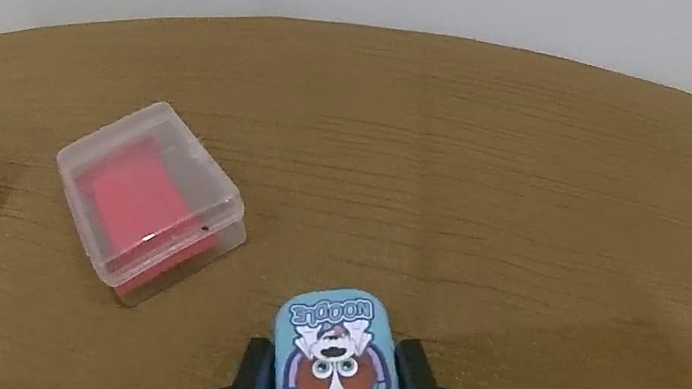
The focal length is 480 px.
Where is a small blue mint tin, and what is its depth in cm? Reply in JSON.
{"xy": [334, 355], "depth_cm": 11.2}
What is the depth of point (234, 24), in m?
0.280
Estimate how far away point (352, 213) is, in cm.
17.5
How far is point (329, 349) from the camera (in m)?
0.113
